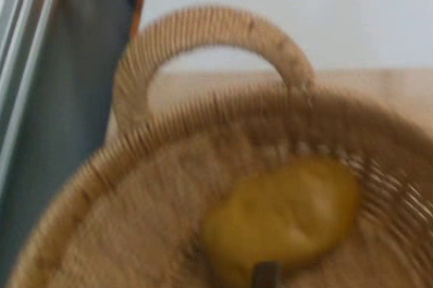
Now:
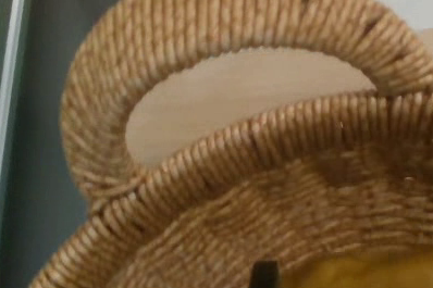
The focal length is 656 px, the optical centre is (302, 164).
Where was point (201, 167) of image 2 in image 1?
[184, 115]
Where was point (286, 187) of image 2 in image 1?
[229, 141]
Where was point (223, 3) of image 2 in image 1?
[211, 23]
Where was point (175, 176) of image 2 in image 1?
[170, 118]
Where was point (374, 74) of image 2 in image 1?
[282, 72]
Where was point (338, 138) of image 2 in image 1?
[261, 110]
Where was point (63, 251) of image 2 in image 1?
[101, 152]
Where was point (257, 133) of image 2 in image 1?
[218, 99]
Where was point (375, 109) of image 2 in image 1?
[282, 93]
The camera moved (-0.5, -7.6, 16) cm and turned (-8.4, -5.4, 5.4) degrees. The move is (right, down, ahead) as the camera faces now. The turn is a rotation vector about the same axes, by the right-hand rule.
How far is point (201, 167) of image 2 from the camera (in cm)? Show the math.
Same point in image 1: (184, 115)
Lens distortion: small
With the camera's turn undone = (184, 115) rotated by (8.4, 5.4, -5.4) degrees = (237, 26)
Disparity in y = 26 − 167 = -141 px
Pixels from centre = 26 − 164 = -138 px
Depth = (focal length × move down − pixels from centre × move ahead) / disparity = (656 × (-7.6) − (-138) × 16) / (-141) = (-4985.6 − (-2208)) / (-141) = -2777.6 / (-141) = 19.7 cm
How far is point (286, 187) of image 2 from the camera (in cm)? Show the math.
Same point in image 1: (229, 141)
Lens distortion: small
With the camera's turn undone = (229, 141) rotated by (8.4, 5.4, -5.4) degrees = (284, 48)
Disparity in y = 48 − 187 = -139 px
Pixels from centre = 48 − 164 = -116 px
Depth = (focal length × move down − pixels from centre × move ahead) / disparity = (656 × (-7.6) − (-116) × 16) / (-139) = (-4985.6 − (-1856)) / (-139) = -3129.6 / (-139) = 22.5 cm
